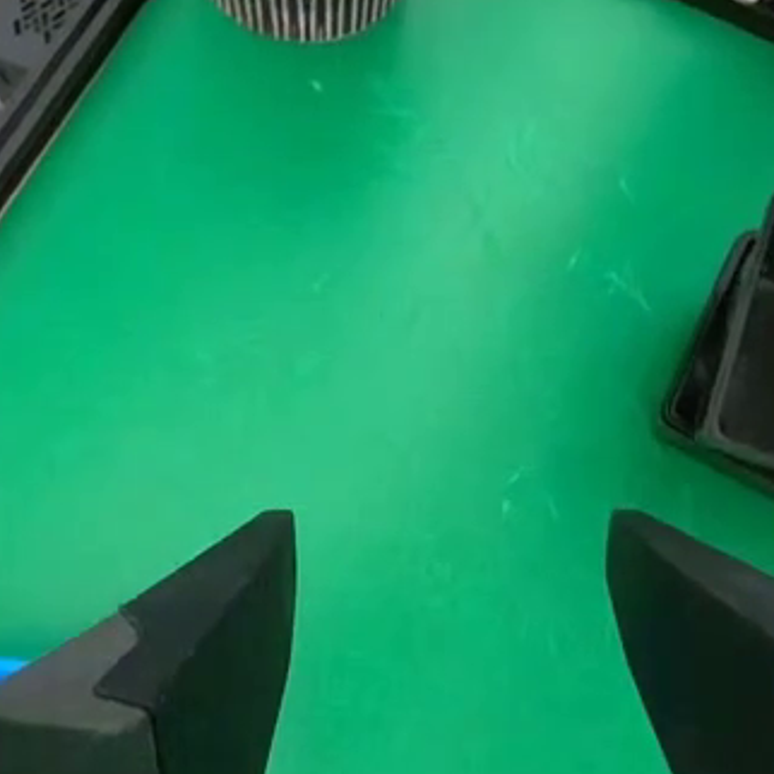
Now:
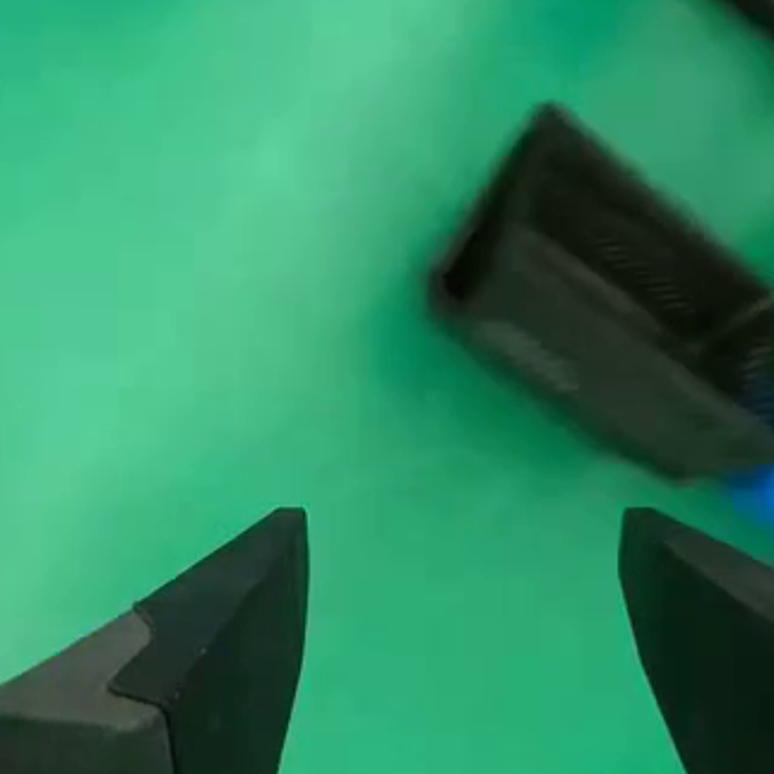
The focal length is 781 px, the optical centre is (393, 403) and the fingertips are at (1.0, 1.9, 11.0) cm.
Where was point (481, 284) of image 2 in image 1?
[708, 394]
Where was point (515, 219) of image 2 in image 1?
[738, 313]
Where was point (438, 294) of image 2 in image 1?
[668, 418]
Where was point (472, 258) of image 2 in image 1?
[698, 373]
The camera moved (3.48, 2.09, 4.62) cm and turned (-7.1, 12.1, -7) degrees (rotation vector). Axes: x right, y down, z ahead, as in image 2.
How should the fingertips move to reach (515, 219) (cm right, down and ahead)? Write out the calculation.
Match in image 1: (738, 313)
Lens distortion: small
With the camera's turn undone = (738, 313) rotated by (7.1, -12.1, 7) degrees = (573, 254)
Disparity in x = 573 − 515 = 58 px
Pixels from centre = 573 − 393 = 180 px
Depth = (focal length × move right − pixels from centre × move ahead) / disparity = (781 × 3.48 − 180 × 4.62) / 58 = (2717.88 − 831.6) / 58 = 1886.28 / 58 = 32.5 cm
Right of the camera = (x − centre x) × depth / focal length = (515 − 393) × 32.5 / 781 = 5.1 cm
Down from the camera = (y − centre y) × depth / focal length = (219 − 403) × 32.5 / 781 = -7.7 cm
From the fingertips = (right, down, depth) − fingertips = (5.1, -7.7, 32.5) − (1.0, 1.9, 11.0) = (4.1, -9.6, 21.5) cm
Between the fingers? no
